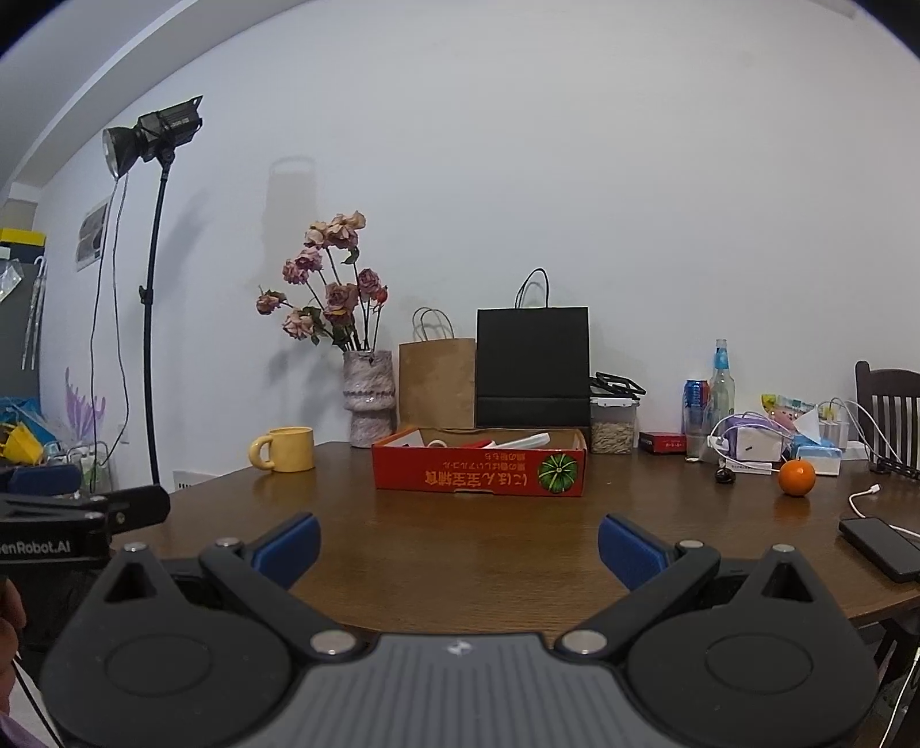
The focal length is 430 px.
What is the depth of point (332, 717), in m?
0.04
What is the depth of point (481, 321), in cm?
96.3
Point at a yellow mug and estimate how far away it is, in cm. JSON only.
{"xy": [292, 442], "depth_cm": 78.0}
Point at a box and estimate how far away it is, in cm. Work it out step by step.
Pixel: (403, 463)
Endpoints: (372, 460), (585, 463)
Size in the image = √((585 - 372)² + (463 - 460)²) = 213 px
Real size ≈ 32.8 cm
Depth = focal length · real size / size in the image = 430 · 32.8 / 213 = 66.2 cm
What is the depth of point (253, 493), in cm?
63.4
